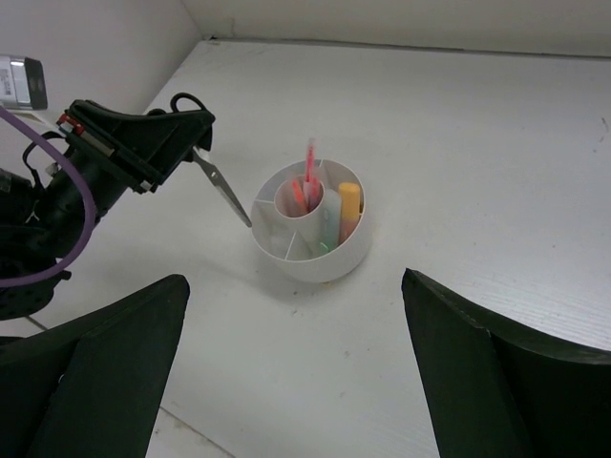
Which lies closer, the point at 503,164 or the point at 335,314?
the point at 335,314

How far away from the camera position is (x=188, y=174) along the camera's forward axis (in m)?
0.69

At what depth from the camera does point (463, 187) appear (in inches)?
20.33

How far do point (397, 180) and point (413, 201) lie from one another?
4.4 cm

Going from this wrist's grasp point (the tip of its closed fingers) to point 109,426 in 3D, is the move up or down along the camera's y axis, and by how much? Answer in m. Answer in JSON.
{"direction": "down", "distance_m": 0.028}

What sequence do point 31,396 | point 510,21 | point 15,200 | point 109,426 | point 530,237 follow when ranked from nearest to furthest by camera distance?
point 31,396, point 109,426, point 15,200, point 530,237, point 510,21

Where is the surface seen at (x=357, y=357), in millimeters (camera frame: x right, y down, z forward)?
(60, 150, 448)

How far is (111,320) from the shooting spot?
9.5cm

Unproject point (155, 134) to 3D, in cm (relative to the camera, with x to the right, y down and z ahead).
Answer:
(-14.4, -9.3, 35.5)

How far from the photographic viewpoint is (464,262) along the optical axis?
466 millimetres

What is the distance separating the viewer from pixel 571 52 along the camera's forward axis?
1.903ft

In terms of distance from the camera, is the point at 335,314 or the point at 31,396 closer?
the point at 31,396

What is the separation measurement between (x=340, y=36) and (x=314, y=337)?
0.60 m

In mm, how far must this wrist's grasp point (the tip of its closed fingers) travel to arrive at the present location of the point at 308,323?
351

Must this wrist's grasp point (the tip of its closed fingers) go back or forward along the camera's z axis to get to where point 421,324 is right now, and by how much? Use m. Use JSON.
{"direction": "back", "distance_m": 0.025}

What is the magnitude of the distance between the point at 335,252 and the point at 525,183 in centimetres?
27.9

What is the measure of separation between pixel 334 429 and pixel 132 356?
375 millimetres

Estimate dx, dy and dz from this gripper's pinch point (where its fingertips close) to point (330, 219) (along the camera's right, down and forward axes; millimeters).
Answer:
(31, -32, 273)

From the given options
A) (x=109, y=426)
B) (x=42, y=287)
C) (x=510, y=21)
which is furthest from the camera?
(x=510, y=21)

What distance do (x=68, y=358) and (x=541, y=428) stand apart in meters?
0.09

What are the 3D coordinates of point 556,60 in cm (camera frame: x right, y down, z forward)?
(38.4, -26.4, 57.5)

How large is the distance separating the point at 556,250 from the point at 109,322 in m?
0.49

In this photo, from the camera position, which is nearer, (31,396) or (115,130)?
(31,396)

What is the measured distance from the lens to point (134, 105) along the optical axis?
839 millimetres

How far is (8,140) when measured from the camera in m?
0.65

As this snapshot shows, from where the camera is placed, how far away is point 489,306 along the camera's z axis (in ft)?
1.42

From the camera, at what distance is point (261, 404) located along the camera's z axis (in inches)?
17.86
